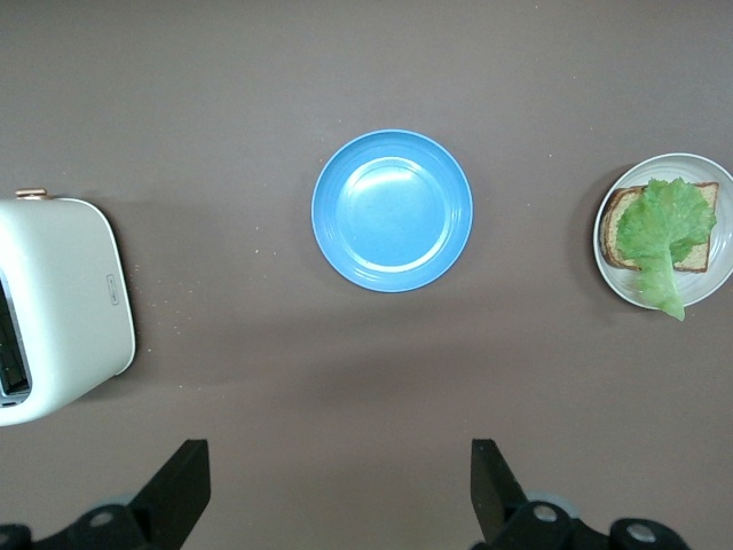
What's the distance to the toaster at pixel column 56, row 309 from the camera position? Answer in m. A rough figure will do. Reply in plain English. The estimated depth of the toaster at pixel column 56, row 309 from the camera is 0.44 m.
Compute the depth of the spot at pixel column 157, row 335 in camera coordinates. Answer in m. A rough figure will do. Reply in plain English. Seen from the camera, the spot at pixel column 157, row 335 lies at a depth of 0.59 m.
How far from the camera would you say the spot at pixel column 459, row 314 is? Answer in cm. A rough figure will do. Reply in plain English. From the viewpoint of this photo, the spot at pixel column 459, row 314 is 59 cm away.
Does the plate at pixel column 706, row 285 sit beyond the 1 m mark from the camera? no
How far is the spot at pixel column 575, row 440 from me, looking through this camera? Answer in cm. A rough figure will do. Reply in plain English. The camera is separated from the spot at pixel column 575, row 440 by 62 cm.
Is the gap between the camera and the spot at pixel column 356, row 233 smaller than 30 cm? no
